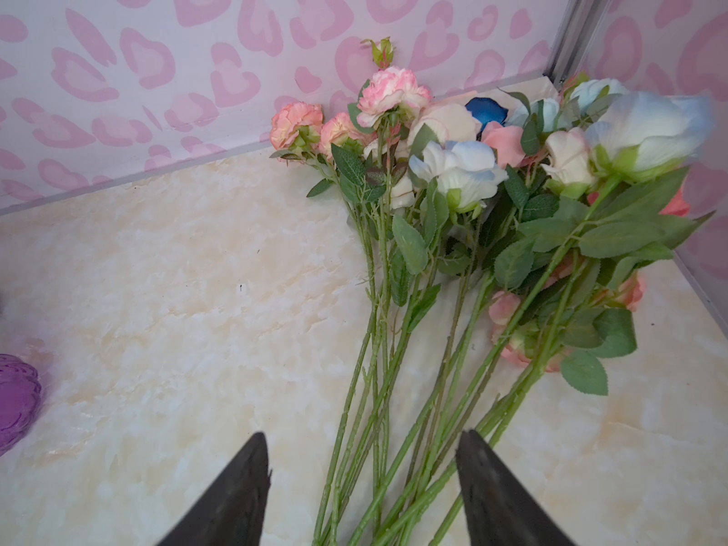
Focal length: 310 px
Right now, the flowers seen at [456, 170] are 9 in from the gripper tips.
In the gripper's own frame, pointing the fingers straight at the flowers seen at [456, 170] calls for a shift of 3 in to the right and 2 in up.
